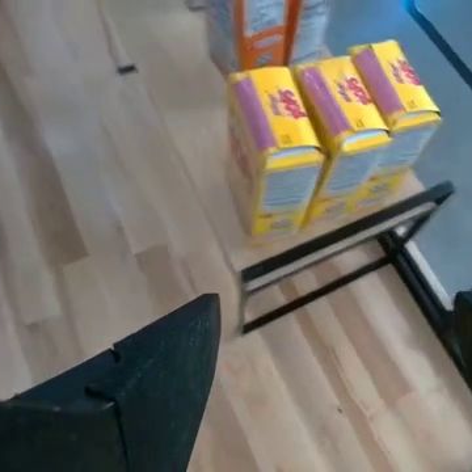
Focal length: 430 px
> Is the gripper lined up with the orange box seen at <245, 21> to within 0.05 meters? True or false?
False.
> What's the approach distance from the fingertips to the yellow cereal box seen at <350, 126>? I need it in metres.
The forward offset of the yellow cereal box seen at <350, 126> from the gripper's fingertips along the tool axis is 0.172 meters.
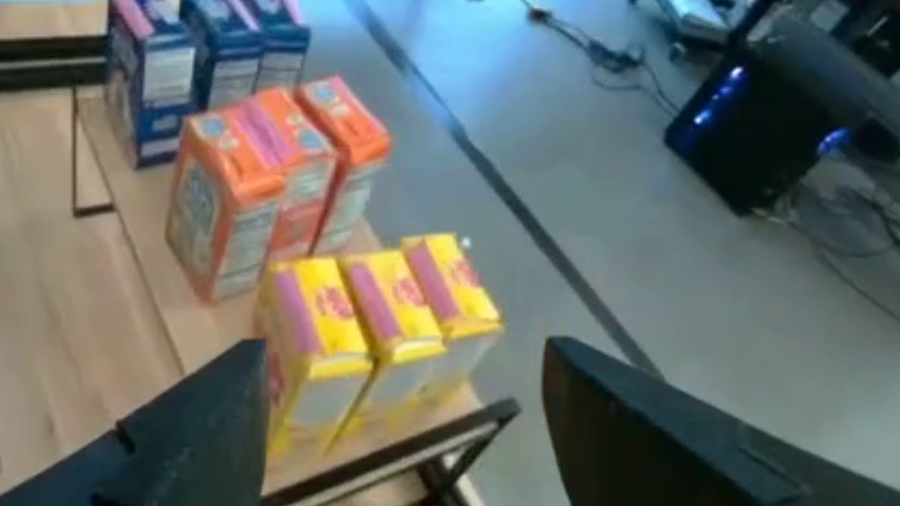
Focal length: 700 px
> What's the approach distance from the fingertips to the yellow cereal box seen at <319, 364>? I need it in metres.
The forward offset of the yellow cereal box seen at <319, 364> from the gripper's fingertips along the tool axis is 0.216 meters.
